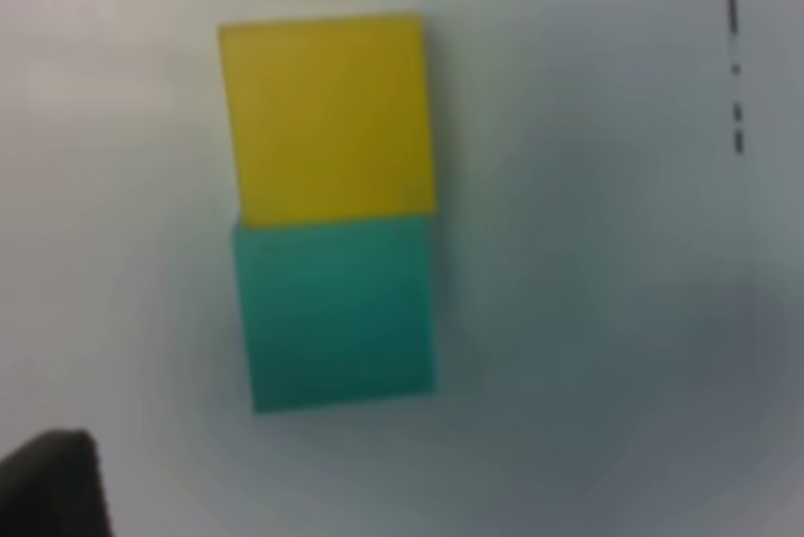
the teal cube at (x=337, y=295) breadth ... 4.1 cm
the yellow block at (x=326, y=94) aperture needed ... 4.1 cm
distance from camera to the teal cube at (x=337, y=295) ... 20.0 cm
estimated depth of the yellow block at (x=326, y=94) ... 18.9 cm
